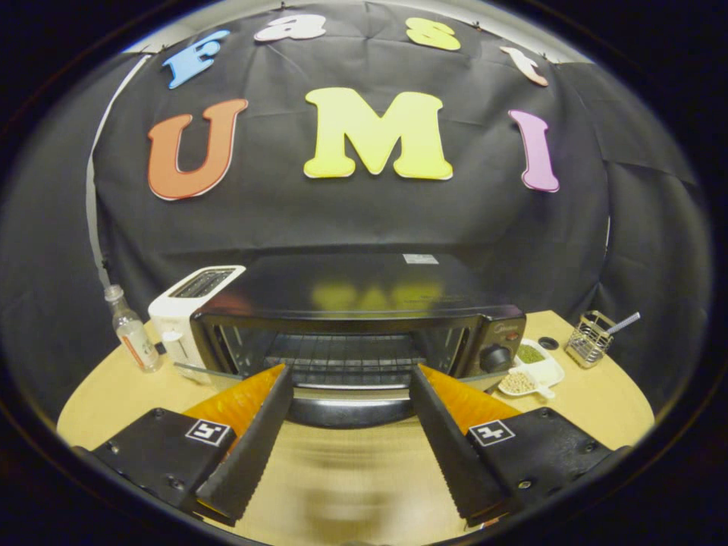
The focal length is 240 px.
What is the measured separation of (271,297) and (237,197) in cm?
40.0

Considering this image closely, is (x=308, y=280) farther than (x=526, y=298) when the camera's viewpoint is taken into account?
No

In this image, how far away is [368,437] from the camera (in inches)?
9.57

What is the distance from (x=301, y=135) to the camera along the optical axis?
471 millimetres

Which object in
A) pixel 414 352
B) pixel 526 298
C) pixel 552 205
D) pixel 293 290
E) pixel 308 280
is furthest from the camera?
pixel 526 298

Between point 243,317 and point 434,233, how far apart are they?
478 mm

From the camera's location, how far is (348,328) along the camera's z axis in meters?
0.195

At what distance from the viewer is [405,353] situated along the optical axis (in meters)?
0.354

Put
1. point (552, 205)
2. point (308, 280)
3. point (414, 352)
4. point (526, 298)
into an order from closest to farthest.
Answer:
point (308, 280) → point (414, 352) → point (552, 205) → point (526, 298)

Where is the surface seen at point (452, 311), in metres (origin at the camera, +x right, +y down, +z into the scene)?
(0.079, 0.039, 0.206)

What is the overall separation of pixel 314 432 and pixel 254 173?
0.587 metres

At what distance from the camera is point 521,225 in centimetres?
56.8

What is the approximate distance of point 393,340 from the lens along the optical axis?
39.6 centimetres

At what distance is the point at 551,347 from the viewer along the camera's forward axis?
15.01 inches

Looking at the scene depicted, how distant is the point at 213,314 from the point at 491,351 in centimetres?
27.2

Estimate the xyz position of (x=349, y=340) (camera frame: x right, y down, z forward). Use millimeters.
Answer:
(-24, 129, 390)

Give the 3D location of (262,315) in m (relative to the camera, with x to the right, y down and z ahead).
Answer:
(-0.087, 0.042, 0.196)

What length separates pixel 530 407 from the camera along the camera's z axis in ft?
0.826

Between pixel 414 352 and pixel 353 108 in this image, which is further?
pixel 353 108

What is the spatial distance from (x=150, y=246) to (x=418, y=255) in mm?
672

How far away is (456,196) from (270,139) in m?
0.474

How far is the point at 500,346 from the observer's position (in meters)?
0.206

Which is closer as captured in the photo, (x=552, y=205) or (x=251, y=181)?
(x=251, y=181)
